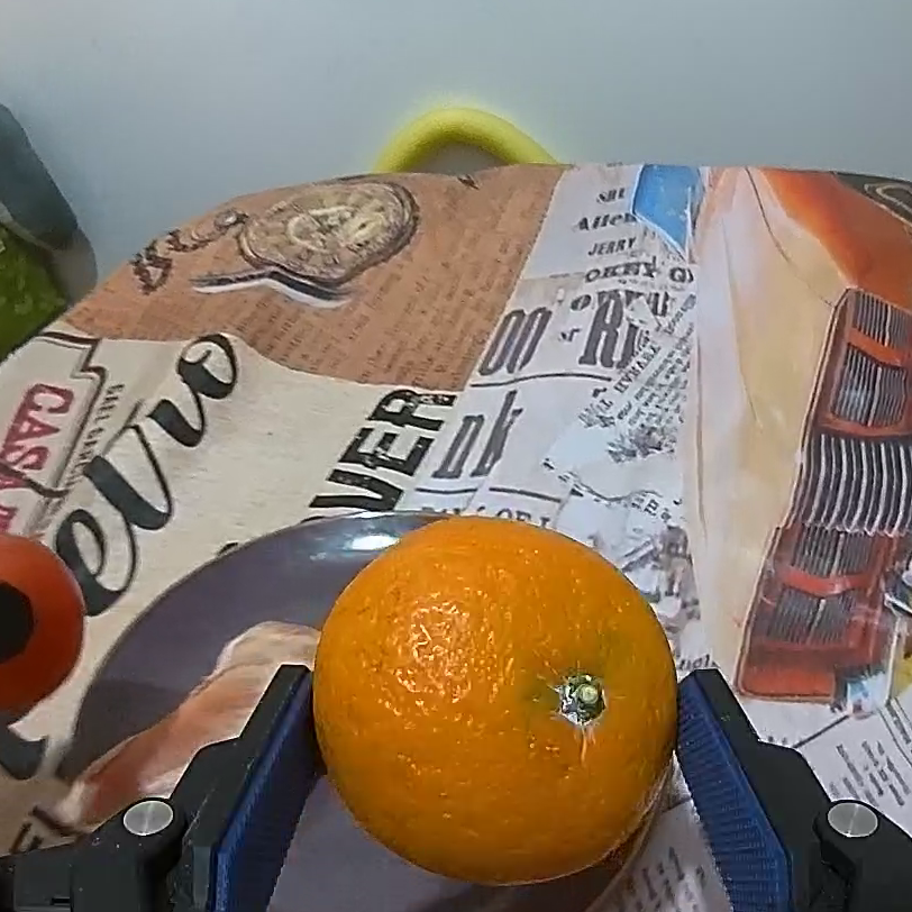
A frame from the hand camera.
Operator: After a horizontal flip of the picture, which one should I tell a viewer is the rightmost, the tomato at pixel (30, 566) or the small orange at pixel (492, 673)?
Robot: the tomato
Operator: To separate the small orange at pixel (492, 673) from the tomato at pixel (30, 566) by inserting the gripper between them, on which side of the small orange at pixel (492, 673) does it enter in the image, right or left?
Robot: left
